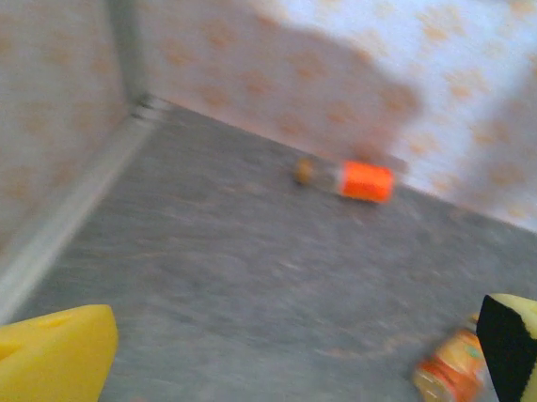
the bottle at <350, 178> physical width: 5.5 cm
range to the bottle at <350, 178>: 57.7 cm
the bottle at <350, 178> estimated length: 15.6 cm
